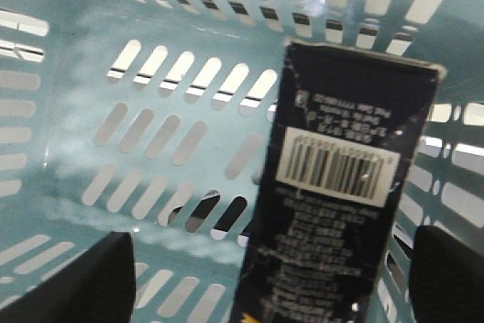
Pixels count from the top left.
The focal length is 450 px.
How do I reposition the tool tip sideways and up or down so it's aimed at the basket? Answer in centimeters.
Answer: Left 8.8 centimeters, up 2.3 centimeters.
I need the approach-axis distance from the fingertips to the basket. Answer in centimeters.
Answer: 18.8 centimeters.
